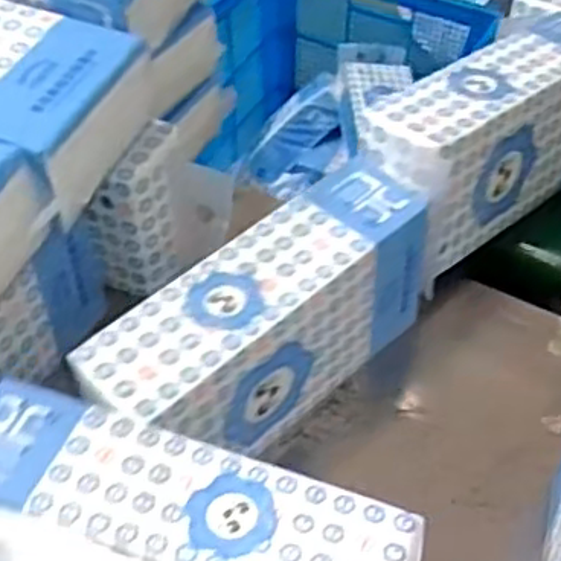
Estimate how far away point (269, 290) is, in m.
0.735
